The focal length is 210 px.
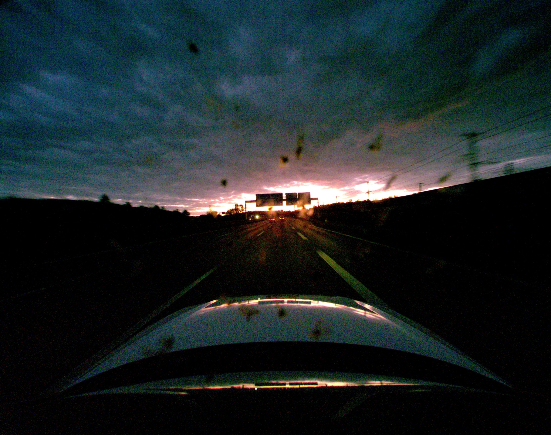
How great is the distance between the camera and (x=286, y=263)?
691cm

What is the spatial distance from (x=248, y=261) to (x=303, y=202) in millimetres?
62300

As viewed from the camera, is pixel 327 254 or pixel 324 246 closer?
pixel 327 254

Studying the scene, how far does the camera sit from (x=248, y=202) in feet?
227

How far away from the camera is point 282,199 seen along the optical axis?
68.7m

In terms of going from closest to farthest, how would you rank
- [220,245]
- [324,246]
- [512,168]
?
[324,246] → [220,245] → [512,168]

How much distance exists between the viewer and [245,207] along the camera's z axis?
2718 inches

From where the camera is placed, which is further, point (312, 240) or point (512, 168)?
point (512, 168)

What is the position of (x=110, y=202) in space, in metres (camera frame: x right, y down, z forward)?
(-46.38, -3.65, 56.78)

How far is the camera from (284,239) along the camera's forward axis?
1494 centimetres

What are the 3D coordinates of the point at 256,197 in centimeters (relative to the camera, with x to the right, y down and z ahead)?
(-775, -626, 6843)

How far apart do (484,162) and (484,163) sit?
68.3 inches

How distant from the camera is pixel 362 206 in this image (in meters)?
51.2

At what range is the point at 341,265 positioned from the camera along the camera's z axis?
644cm

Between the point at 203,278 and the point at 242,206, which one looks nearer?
the point at 203,278

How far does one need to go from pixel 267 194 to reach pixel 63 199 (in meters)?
49.7

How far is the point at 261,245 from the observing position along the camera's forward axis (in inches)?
461

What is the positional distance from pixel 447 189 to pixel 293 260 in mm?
28500

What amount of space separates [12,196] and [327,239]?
56444 mm

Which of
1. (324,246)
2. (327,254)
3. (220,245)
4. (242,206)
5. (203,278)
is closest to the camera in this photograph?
(203,278)

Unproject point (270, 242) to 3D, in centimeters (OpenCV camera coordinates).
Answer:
(-62, 166, 1350)

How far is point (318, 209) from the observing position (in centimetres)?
6892

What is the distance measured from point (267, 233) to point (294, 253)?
11.2m
